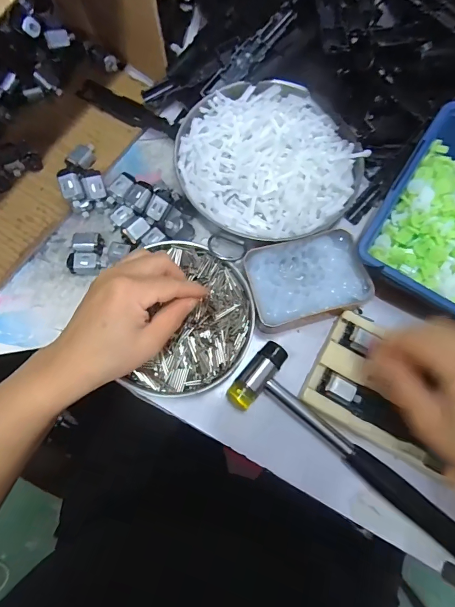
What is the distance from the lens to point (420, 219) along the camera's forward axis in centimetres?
31.4

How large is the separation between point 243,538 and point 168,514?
0.09 meters

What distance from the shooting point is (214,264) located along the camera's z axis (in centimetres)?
32.6

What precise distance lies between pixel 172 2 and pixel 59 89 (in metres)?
0.18

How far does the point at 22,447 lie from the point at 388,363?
0.26 meters

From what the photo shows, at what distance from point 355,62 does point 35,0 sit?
0.32 m

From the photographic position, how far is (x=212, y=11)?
389 millimetres

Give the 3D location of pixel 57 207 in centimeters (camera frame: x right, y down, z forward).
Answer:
(-16.5, -9.4, 35.0)

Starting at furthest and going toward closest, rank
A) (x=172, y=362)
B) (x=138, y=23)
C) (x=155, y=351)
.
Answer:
(x=138, y=23) > (x=172, y=362) > (x=155, y=351)

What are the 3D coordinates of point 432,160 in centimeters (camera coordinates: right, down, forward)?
(18.6, -13.0, 32.8)

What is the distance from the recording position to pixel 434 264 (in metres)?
0.31

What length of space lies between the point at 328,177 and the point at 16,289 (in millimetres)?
306

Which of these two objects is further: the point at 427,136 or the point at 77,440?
the point at 77,440

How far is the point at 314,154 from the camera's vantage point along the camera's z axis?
34.2 cm

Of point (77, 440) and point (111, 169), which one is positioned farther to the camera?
point (77, 440)

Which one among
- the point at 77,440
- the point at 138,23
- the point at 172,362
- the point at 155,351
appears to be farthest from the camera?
the point at 77,440

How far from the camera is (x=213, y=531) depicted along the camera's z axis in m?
0.41

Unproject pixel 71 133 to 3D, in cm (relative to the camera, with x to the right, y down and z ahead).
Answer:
(-16.4, -17.8, 37.9)

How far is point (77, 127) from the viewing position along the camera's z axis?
1.251 ft

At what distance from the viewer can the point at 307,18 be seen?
36.1cm

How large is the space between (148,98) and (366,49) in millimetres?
221

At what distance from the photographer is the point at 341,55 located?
0.35 m
